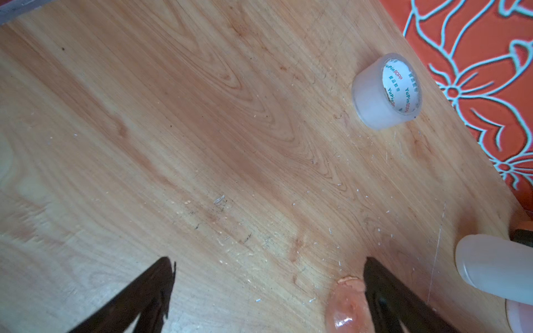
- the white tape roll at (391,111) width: 0.100 m.
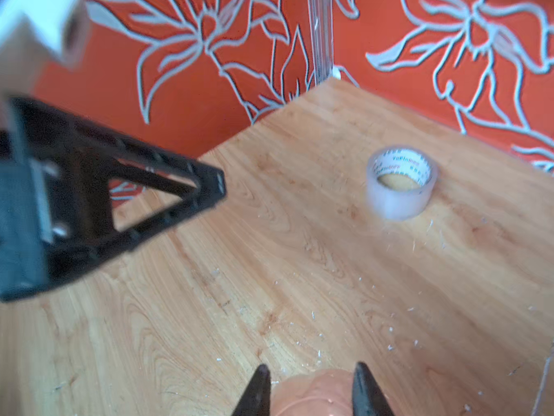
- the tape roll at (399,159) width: 0.087 m.
